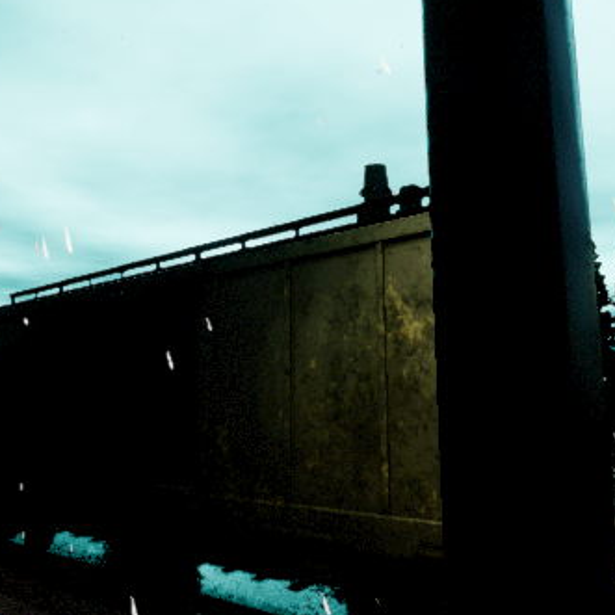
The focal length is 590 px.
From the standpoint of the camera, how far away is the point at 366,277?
6.75 m

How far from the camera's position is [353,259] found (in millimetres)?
6896

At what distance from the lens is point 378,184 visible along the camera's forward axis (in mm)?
61550

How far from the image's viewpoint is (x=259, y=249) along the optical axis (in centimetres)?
776

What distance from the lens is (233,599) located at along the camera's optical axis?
28.9ft

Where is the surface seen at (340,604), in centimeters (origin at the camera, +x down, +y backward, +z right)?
(431, -857, 48)

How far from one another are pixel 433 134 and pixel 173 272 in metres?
8.03

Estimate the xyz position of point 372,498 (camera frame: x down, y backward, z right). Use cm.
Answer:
(205, -633, 69)

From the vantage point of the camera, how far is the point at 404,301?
21.0 ft

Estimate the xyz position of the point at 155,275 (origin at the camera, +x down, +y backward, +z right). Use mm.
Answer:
(-471, -8881, -2288)

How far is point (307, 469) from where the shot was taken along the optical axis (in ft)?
22.7

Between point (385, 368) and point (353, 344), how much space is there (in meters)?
0.52

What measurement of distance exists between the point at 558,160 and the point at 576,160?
0.35 ft

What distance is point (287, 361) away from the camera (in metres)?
7.25

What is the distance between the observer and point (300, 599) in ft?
28.9

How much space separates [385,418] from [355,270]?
5.66 ft
